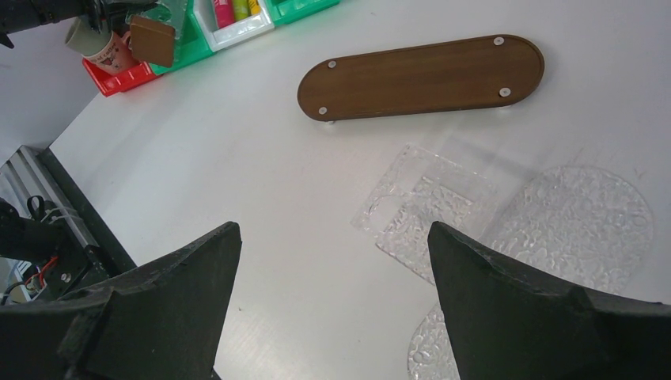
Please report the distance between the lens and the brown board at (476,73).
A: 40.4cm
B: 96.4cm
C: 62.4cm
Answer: A
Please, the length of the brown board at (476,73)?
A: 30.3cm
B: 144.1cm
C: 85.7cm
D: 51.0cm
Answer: A
